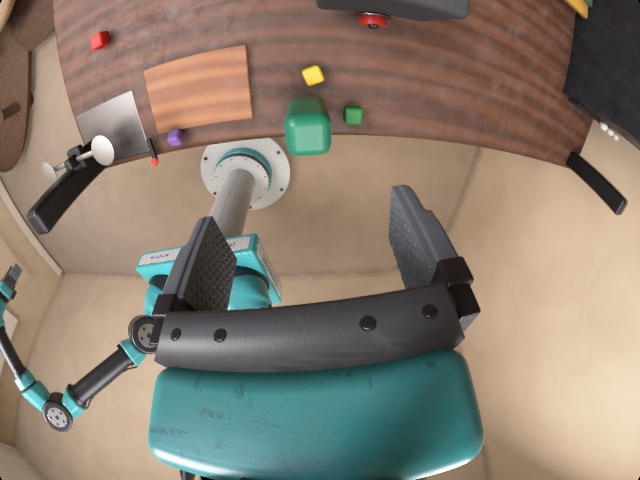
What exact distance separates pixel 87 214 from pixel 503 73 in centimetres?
267.7

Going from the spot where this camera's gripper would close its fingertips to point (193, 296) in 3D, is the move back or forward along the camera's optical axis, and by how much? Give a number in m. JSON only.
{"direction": "back", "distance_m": 0.039}

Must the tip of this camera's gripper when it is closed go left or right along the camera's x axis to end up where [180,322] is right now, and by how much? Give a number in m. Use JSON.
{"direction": "left", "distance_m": 0.038}

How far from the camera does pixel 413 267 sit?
95 millimetres

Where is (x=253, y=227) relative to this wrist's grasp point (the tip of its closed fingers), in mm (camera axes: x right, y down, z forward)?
(-464, -81, 1530)

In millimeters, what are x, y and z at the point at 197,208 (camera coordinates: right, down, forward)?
(-845, -217, 1500)

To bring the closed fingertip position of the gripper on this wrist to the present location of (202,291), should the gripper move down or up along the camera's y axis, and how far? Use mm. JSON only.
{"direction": "down", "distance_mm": 31}

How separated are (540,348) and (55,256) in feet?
15.285

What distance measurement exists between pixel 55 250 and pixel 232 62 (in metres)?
3.416

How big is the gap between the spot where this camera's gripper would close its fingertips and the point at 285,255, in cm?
178.6

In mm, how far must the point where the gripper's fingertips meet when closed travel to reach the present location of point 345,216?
1528

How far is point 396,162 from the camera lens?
1352mm

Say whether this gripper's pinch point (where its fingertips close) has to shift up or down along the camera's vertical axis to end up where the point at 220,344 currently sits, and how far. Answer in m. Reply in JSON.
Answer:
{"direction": "down", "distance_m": 0.038}

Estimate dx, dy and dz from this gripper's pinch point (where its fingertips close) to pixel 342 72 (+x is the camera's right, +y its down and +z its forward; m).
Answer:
(0.050, -0.298, 0.232)

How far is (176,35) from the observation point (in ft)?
0.880

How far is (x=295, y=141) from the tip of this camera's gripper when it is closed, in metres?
0.226

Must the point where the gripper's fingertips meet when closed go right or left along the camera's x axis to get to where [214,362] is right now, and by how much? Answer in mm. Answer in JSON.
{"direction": "left", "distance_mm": 21}

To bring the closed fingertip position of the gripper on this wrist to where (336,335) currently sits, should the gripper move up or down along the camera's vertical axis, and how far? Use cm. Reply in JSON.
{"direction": "down", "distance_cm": 3.3}

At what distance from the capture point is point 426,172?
4.606 feet

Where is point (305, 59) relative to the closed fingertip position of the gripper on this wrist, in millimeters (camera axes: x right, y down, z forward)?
(-17, -313, 211)
